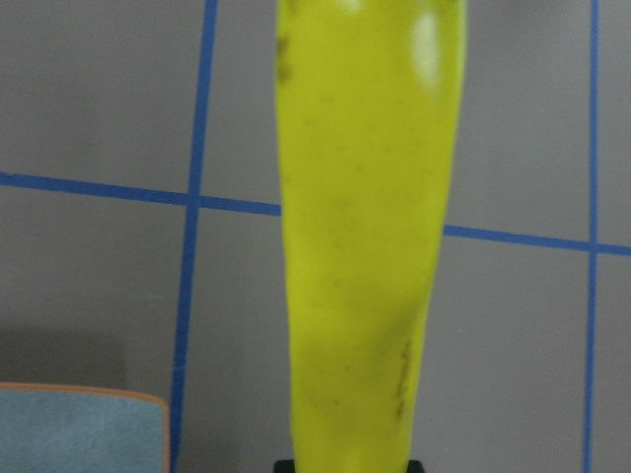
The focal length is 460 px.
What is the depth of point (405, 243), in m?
0.121
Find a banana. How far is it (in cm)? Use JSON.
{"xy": [369, 69], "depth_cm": 10.2}
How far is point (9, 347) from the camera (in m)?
0.343
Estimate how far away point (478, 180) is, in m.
0.447
